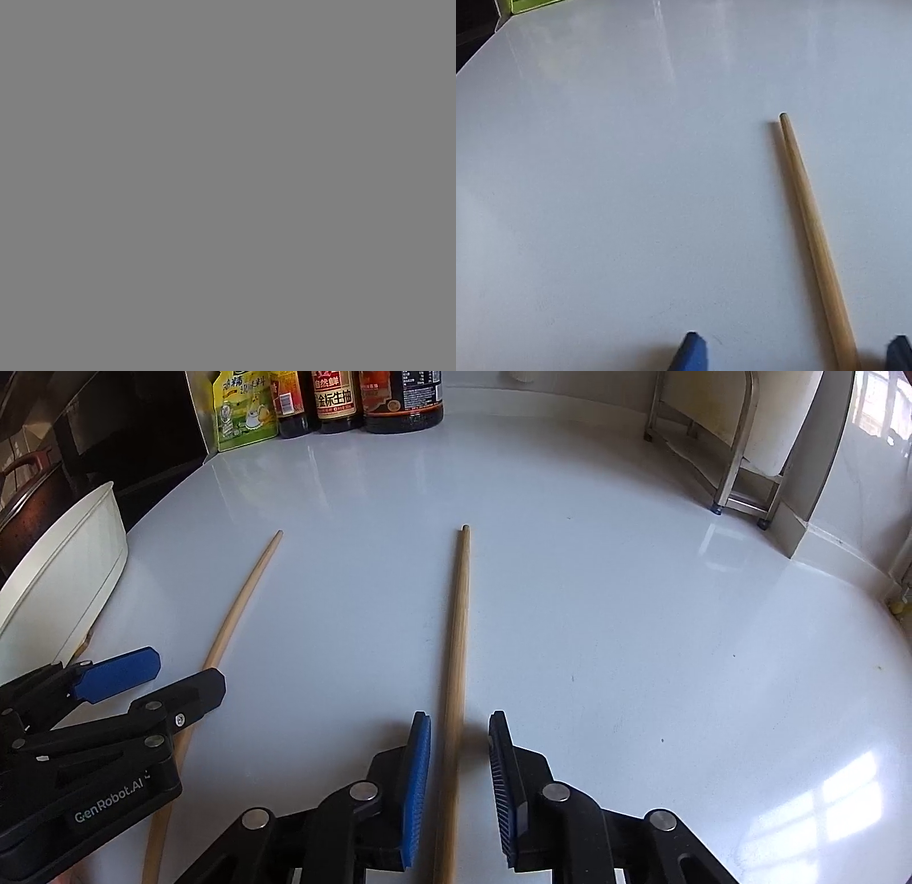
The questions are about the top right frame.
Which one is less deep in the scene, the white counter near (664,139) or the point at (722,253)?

It's the point at (722,253).

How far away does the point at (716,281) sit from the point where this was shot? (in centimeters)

The camera is 14.4 centimeters from the point at (716,281).

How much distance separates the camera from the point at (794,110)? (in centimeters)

Somewhere near 20.6 centimeters.

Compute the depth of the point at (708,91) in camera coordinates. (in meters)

Looks like 0.232 meters.

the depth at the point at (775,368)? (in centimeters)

The depth is 11.7 centimeters.

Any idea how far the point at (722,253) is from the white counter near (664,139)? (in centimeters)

Best guess: 7.7 centimeters.

